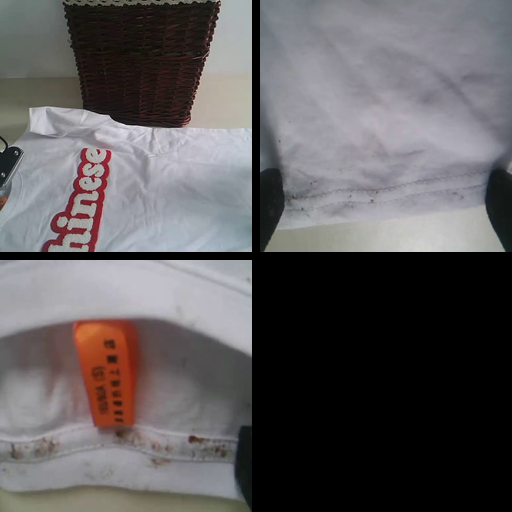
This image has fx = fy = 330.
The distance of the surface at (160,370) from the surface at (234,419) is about 3.1 cm.
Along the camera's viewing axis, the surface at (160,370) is 10.2 cm out.
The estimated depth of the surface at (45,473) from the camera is 11.9 cm.
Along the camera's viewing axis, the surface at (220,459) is 11.8 cm out.
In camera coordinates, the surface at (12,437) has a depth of 11.3 cm.
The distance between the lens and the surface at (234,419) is 11.1 cm.
